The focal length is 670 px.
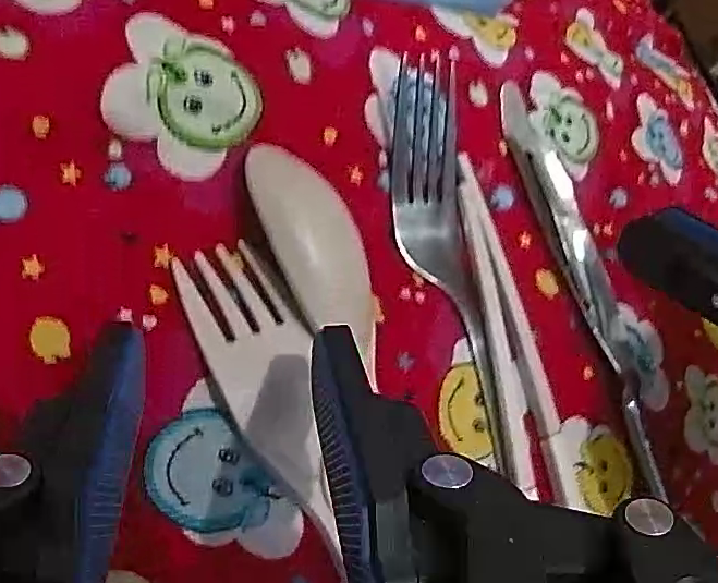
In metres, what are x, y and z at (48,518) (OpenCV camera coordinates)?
(-0.035, 0.029, 0.071)

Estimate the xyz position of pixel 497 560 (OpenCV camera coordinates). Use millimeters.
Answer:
(17, 31, 72)

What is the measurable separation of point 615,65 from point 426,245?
0.151m

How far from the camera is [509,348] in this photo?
0.623 ft

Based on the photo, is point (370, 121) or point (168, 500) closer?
point (168, 500)

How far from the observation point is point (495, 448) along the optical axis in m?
0.175

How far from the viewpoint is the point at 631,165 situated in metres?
0.260

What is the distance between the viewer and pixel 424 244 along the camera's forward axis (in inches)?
7.29

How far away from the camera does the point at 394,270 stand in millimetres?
177

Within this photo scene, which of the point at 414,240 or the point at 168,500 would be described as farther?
the point at 414,240

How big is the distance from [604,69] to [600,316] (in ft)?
0.366

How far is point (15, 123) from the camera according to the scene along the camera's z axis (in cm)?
12.5

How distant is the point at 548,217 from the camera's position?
217mm

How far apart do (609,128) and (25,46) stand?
0.219m

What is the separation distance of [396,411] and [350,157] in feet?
0.302

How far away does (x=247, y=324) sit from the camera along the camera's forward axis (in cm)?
14.1

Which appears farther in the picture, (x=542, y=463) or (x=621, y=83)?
(x=621, y=83)

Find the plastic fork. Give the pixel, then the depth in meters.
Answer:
(247,350), 0.138 meters
